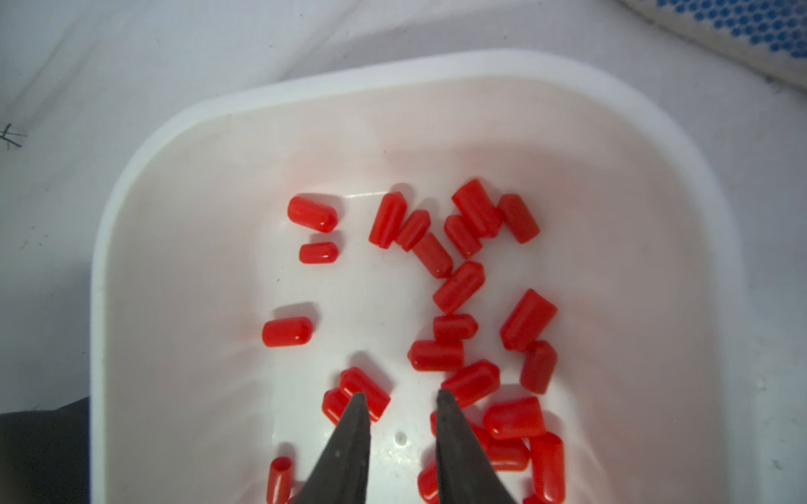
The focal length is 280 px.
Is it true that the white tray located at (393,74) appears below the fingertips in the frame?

no

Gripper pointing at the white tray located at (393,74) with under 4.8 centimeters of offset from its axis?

no

